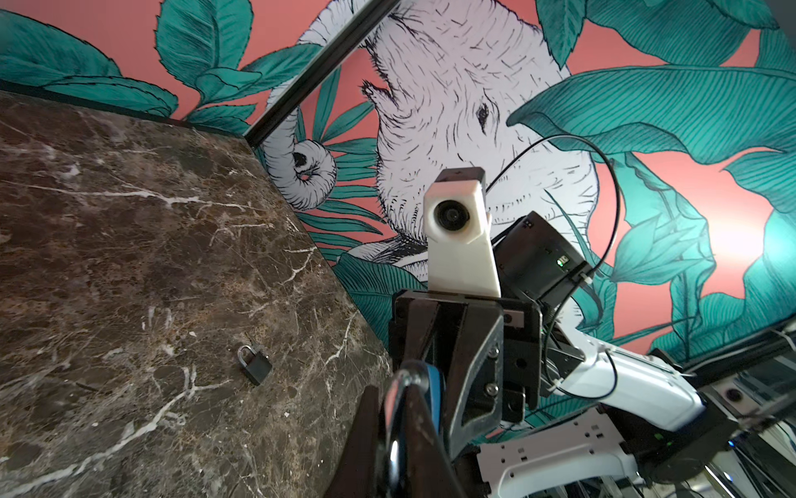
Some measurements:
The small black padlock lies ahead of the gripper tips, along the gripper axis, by 8 inches.
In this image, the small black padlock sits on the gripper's left.
